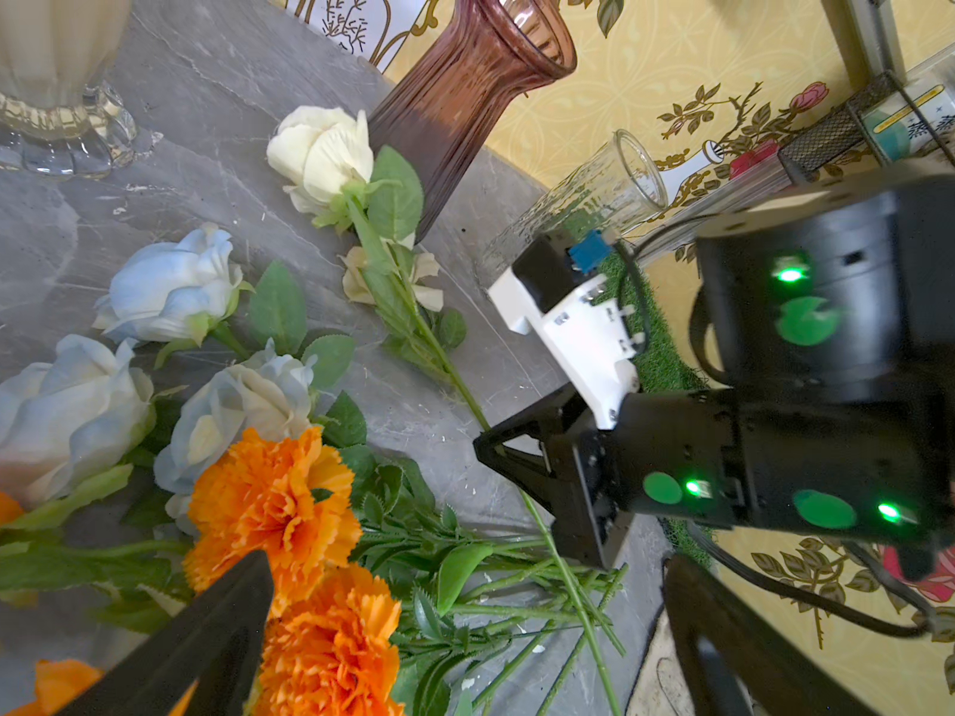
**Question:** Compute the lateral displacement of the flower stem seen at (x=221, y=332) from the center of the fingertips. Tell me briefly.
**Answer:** Something like 152 millimeters to the left.

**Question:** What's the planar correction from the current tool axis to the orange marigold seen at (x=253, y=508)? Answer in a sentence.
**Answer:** The gripper should go 78 millimeters to the left and 30 millimeters down.

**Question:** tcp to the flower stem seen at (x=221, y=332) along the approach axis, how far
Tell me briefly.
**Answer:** Roughly 168 millimeters.

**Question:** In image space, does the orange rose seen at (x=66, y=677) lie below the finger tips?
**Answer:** Yes.

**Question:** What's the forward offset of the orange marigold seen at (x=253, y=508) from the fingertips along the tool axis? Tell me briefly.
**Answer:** About 45 millimeters.

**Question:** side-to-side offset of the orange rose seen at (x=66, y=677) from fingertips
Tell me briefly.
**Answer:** It's 112 millimeters to the left.

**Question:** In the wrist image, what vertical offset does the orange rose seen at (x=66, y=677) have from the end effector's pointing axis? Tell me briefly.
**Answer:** The orange rose seen at (x=66, y=677) is 41 millimeters down.

